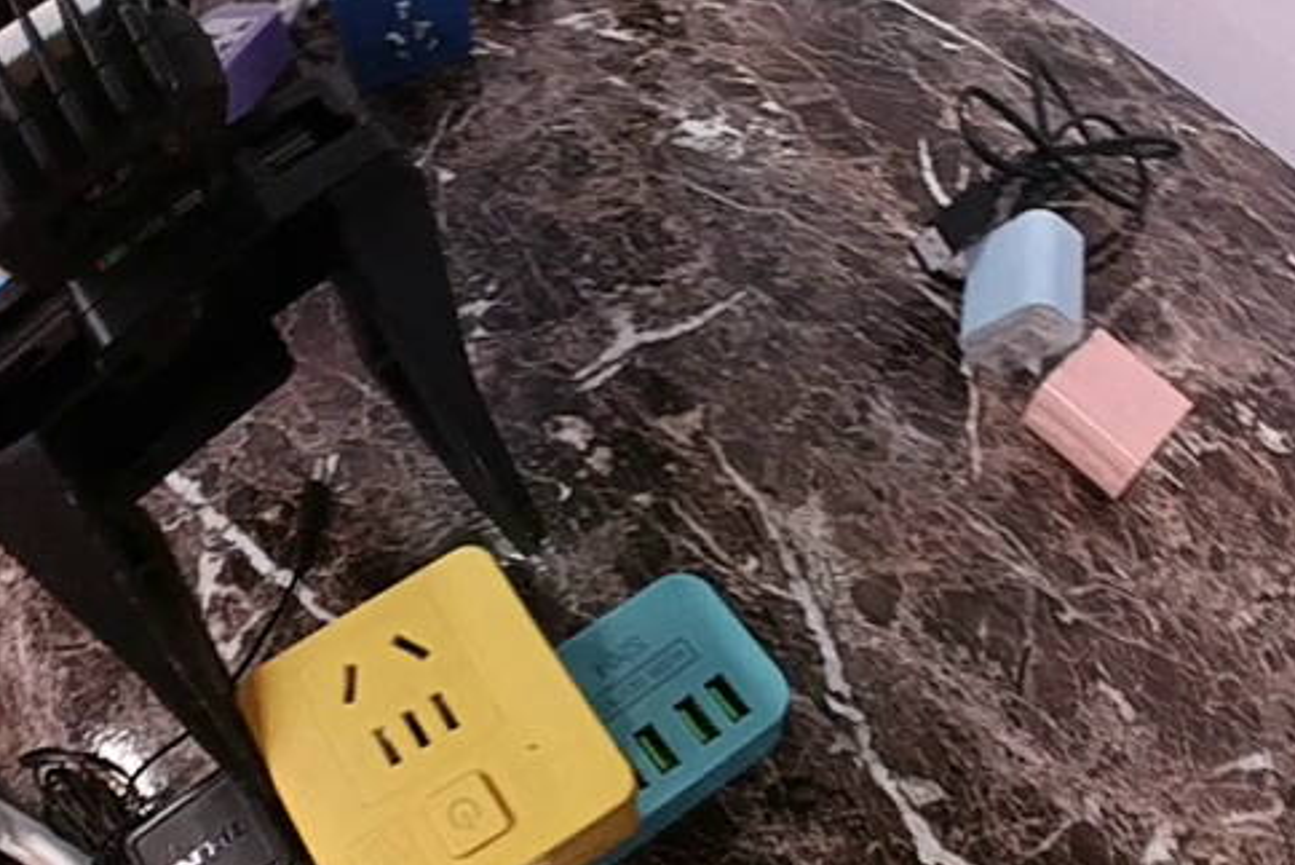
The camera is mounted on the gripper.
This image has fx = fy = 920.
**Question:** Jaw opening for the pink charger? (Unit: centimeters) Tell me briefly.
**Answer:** Probably around 4.1 centimeters.

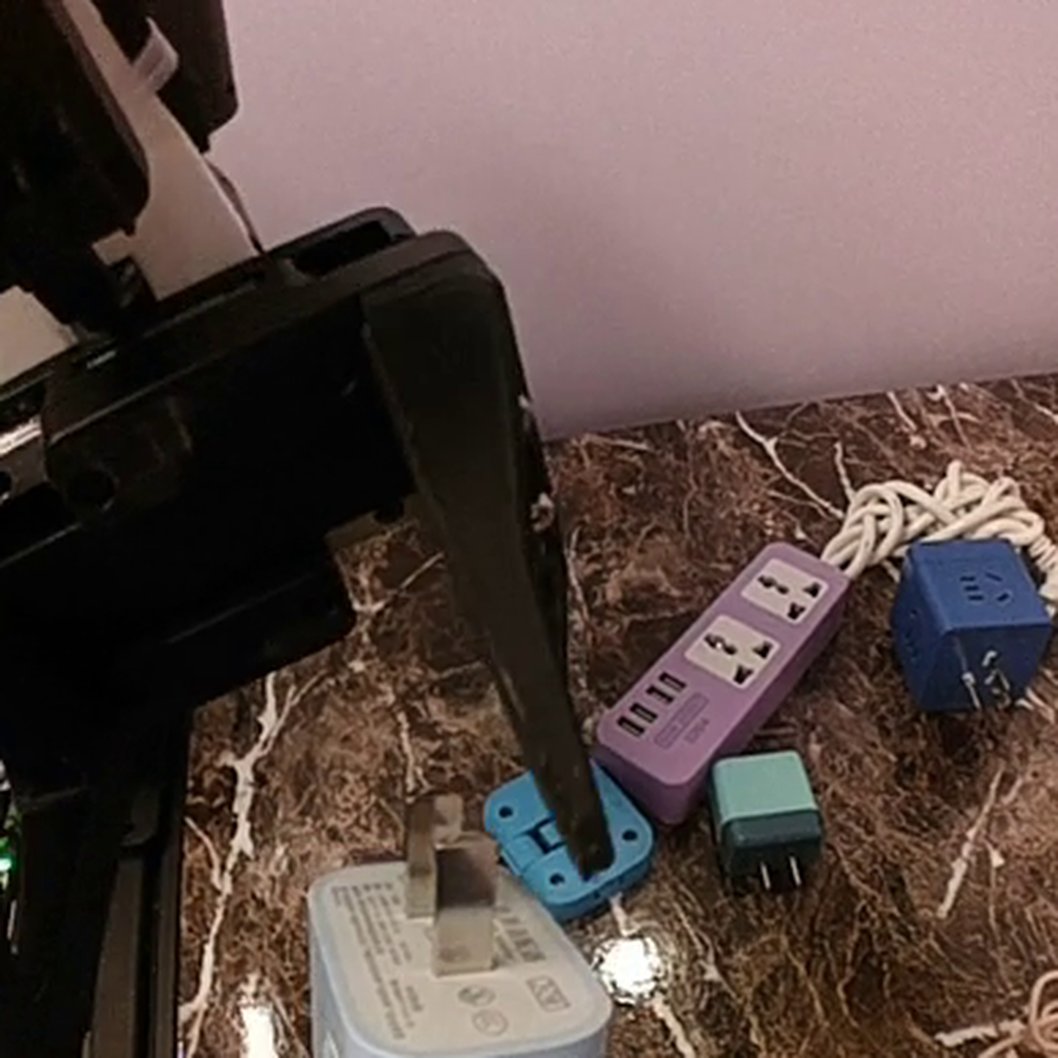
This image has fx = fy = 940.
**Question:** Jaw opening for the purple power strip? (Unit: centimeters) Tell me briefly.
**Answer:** Probably around 5.3 centimeters.

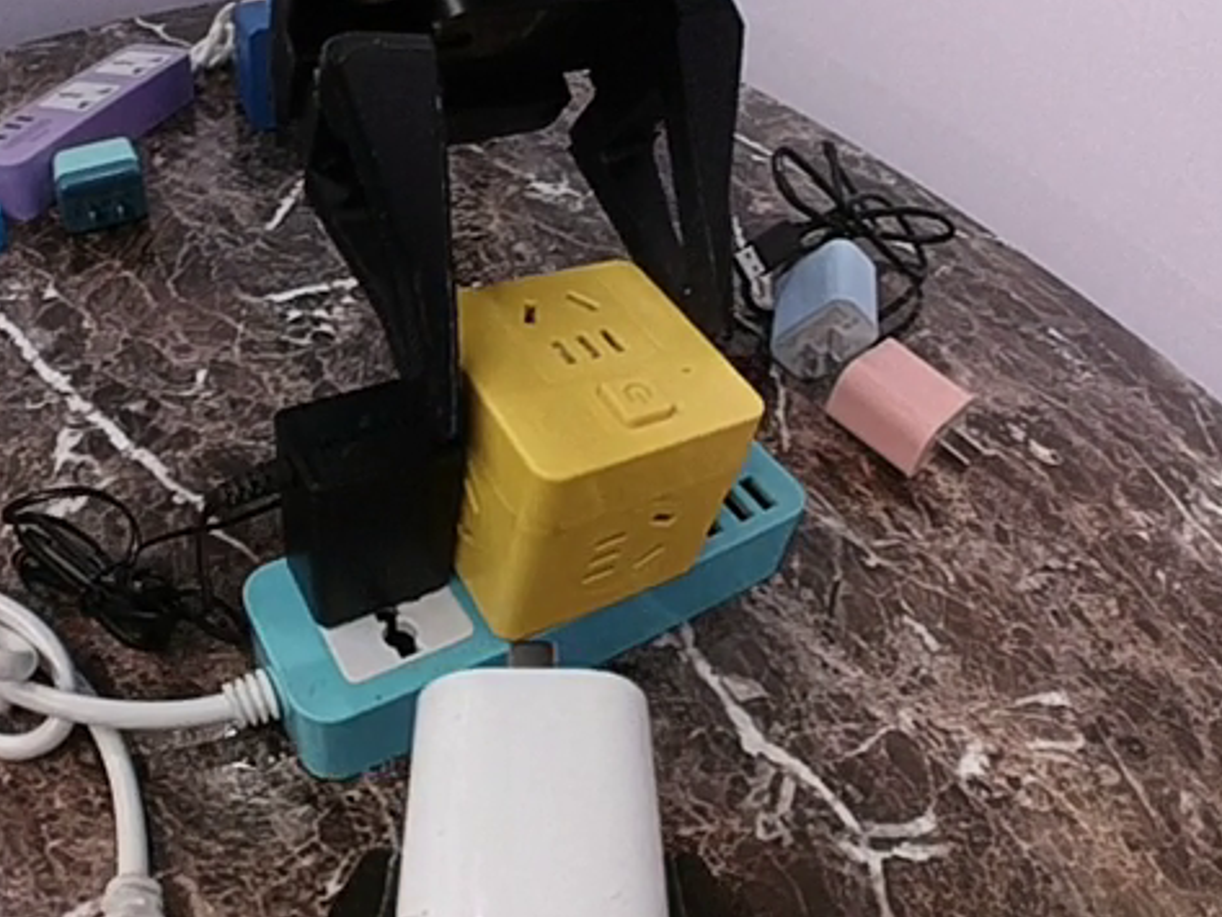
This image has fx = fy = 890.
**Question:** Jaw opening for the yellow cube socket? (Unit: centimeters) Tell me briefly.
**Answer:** Probably around 6.1 centimeters.

